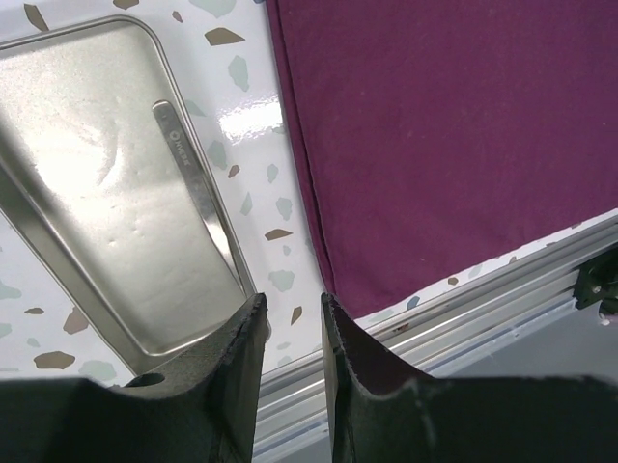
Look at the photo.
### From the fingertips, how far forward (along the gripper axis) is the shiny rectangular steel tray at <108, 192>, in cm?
Approximately 6.8 centimetres.

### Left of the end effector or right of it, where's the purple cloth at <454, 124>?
Right, as far as I can tell.

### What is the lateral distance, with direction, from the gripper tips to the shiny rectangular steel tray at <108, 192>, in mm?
Maybe 100 millimetres left.

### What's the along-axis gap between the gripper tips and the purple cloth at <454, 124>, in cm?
About 14.3 centimetres along the axis.

